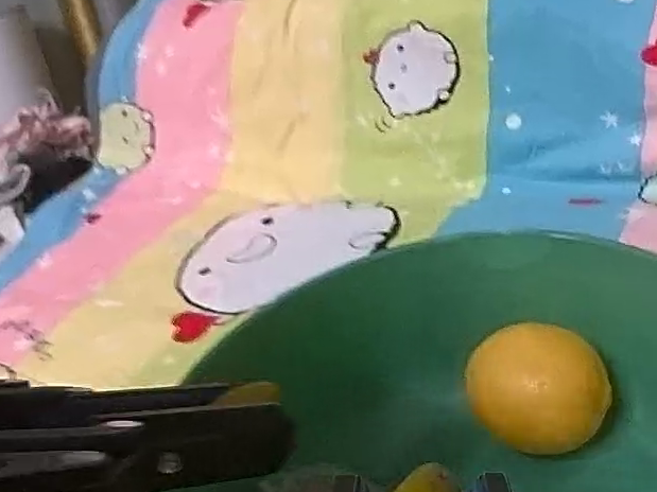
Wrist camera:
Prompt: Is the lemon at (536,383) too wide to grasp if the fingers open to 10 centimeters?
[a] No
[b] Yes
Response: [a] No

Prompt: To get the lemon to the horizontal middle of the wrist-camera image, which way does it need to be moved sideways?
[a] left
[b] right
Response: [a] left

